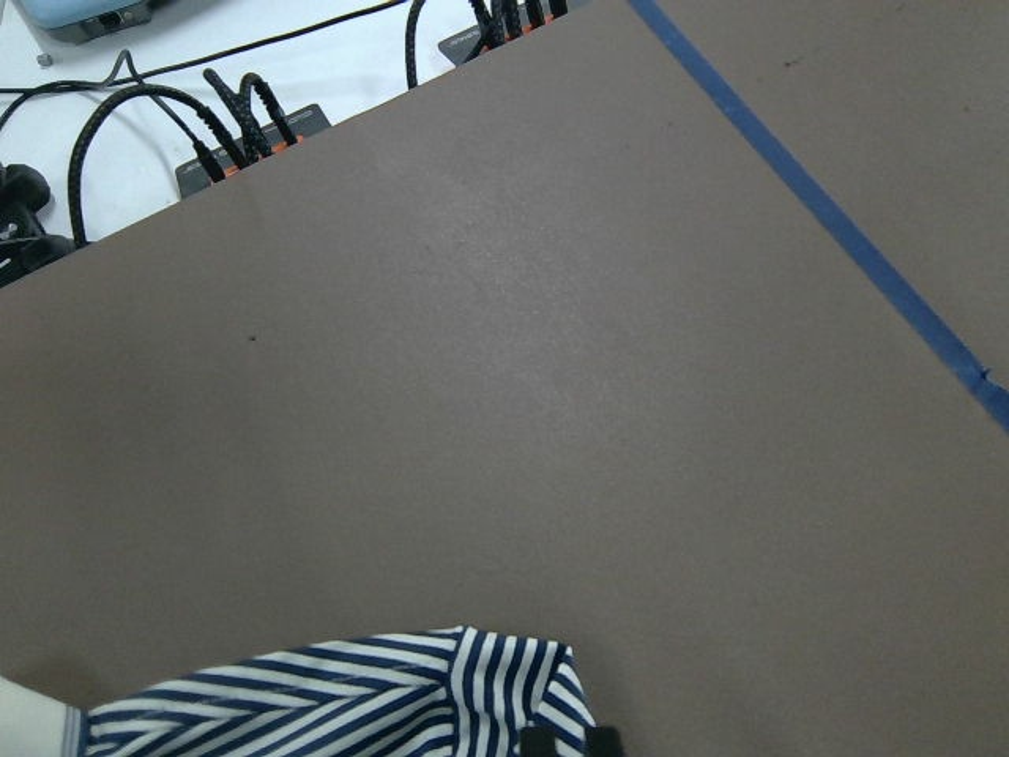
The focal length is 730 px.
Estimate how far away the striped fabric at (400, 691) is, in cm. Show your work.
True size ≈ 13.6 cm
Edge pixels: (142, 691), (580, 691)
Size in the image = 580 - 142 = 438 px
Depth = focal length * true size / size in the image = 730 * 13.6 / 438 = 22.7 cm
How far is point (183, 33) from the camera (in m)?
0.494
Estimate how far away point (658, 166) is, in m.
0.296
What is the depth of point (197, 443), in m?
0.265
